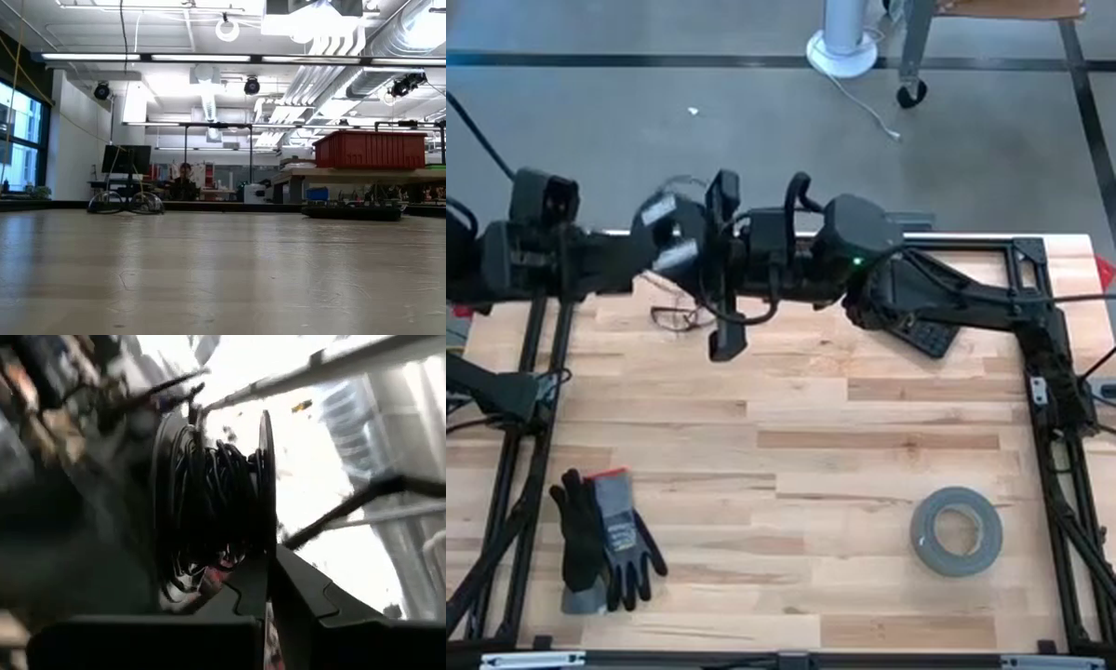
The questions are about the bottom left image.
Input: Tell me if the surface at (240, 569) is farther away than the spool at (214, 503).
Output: no
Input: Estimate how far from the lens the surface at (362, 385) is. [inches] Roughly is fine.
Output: 91 inches
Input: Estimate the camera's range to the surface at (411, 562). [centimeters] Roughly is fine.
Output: 286 centimeters
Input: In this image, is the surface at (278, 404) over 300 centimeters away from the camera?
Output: yes
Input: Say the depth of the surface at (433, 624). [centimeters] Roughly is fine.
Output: 3 centimeters
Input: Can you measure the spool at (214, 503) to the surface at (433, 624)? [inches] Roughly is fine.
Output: 3 inches
